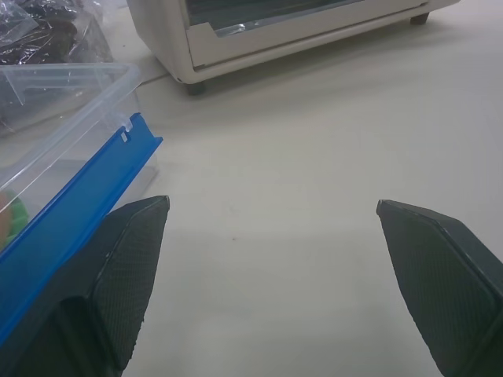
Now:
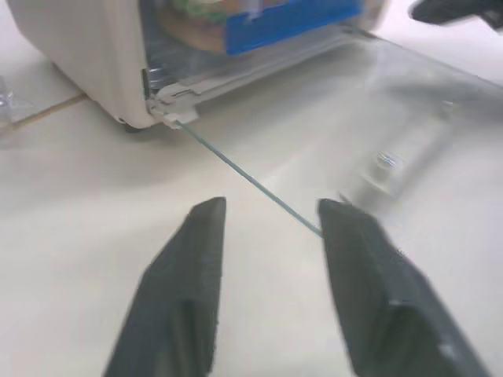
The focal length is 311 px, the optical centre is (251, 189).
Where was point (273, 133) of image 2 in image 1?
[312, 96]
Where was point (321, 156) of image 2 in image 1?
[349, 112]
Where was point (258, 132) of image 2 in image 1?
[298, 96]
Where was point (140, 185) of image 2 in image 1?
[193, 129]
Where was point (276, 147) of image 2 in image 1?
[310, 106]
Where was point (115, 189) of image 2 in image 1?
[176, 131]
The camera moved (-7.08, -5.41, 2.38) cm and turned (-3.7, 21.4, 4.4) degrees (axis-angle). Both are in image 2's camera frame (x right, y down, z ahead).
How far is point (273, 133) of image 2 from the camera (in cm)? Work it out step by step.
In image 1: (312, 96)
Lens distortion: small
Corrected for the turn = (312, 96) rotated by (3.7, -21.4, -4.4) degrees = (186, 73)
Shift in x = 186 − 273 = -87 px
Pixels from centre = 186 − 251 = -65 px
Depth = (focal length × move right − pixels from centre × move ahead) / shift = (311 × (-7.08) − (-65) × 2.38) / (-87) = (-2201.88 − (-154.7)) / (-87) = -2047.18 / (-87) = 23.5 cm
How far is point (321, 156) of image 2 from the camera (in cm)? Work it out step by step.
In image 1: (349, 112)
Lens distortion: small
Corrected for the turn = (349, 112) rotated by (3.7, -21.4, -4.4) degrees = (224, 91)
Shift in x = 224 − 321 = -97 px
Pixels from centre = 224 − 251 = -27 px
Depth = (focal length × move right − pixels from centre × move ahead) / shift = (311 × (-7.08) − (-27) × 2.38) / (-97) = (-2201.88 − (-64.26)) / (-97) = -2137.62 / (-97) = 22.0 cm
